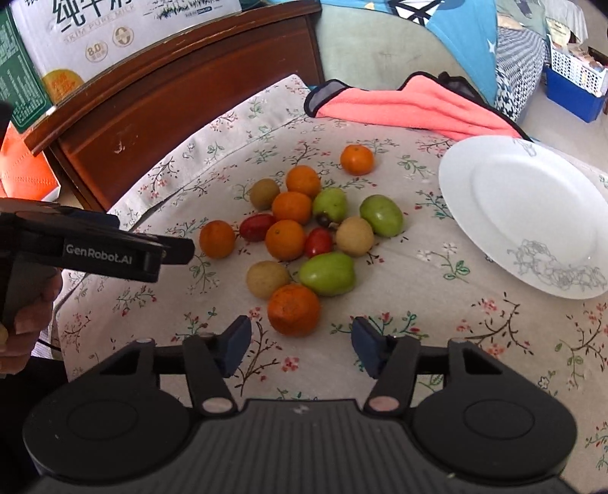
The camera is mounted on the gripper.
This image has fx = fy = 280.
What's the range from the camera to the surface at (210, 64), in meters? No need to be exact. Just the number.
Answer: 0.31
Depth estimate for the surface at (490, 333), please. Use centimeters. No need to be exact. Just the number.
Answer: 14
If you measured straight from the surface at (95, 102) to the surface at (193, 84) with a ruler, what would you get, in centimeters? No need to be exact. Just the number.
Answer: 14
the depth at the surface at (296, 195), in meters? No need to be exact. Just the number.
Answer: 0.22
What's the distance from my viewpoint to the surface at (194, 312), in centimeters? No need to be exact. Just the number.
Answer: 21
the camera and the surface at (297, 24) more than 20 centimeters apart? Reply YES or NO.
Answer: YES
